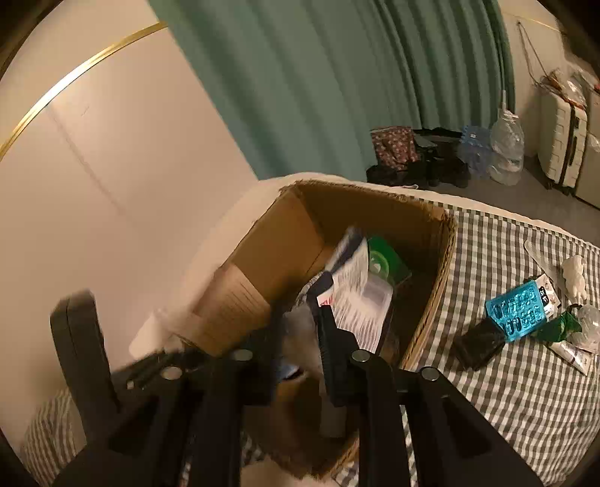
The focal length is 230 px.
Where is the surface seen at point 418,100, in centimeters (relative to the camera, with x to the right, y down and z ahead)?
(90.0, -115.2, 132.4)

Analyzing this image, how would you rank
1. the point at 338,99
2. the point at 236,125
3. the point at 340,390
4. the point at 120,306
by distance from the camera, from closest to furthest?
the point at 340,390 → the point at 120,306 → the point at 236,125 → the point at 338,99

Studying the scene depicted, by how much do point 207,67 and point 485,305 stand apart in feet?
2.688

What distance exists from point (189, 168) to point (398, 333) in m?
0.503

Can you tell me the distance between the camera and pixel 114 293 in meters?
0.365

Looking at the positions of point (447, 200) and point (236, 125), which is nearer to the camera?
point (447, 200)

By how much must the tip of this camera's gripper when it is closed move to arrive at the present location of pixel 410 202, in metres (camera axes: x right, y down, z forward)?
(0.106, -0.084, 0.077)

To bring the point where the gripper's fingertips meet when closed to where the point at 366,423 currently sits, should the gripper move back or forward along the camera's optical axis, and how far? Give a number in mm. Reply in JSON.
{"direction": "back", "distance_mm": 80}

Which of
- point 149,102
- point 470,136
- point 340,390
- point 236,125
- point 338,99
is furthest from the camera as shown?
point 470,136

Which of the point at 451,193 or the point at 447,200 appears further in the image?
the point at 451,193

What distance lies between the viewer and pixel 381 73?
3.555 ft

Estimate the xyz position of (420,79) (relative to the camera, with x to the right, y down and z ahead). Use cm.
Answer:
(87.2, -125.3, 116.9)

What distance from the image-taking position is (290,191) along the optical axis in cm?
30.5

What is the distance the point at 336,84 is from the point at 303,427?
1.079 meters

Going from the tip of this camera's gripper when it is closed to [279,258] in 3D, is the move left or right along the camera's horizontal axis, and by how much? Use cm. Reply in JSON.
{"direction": "left", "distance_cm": 3.3}

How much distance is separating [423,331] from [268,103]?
720 mm

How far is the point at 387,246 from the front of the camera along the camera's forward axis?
0.854 feet

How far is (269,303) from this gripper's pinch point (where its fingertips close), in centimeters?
21.4

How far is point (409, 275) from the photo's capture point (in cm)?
23.2

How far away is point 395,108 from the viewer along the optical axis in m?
1.331

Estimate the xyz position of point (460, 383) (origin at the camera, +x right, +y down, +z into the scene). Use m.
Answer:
(0.191, 0.161, 0.192)

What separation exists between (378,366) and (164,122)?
20.86 inches

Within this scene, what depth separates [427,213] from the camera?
197 millimetres

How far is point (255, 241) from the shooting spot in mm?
293

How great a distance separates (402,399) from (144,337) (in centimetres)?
54.5

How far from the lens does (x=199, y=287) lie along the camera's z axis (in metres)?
0.450

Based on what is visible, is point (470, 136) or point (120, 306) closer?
point (120, 306)
